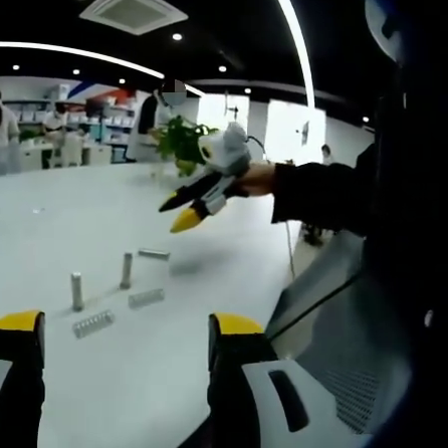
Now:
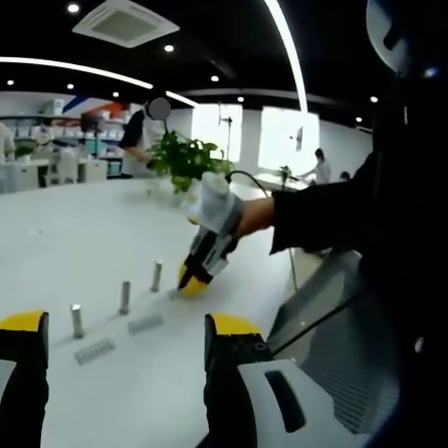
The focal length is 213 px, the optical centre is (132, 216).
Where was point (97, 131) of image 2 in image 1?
[103, 116]
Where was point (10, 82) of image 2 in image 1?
[16, 67]
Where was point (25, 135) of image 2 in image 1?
[29, 119]
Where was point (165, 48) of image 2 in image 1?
[173, 37]
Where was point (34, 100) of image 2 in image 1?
[40, 86]
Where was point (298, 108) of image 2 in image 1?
[305, 103]
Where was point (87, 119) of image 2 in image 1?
[92, 104]
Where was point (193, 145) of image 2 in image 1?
[198, 130]
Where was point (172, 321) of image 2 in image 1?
[173, 297]
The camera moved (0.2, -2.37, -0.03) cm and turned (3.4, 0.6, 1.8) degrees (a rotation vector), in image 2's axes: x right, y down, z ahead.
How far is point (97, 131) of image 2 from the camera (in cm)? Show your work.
In image 1: (103, 116)
Lens distortion: too large to triangulate
Depth ≈ 427.3 cm
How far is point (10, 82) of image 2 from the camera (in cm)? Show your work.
In image 1: (16, 67)
Lens distortion: too large to triangulate
Depth ≈ 334.9 cm
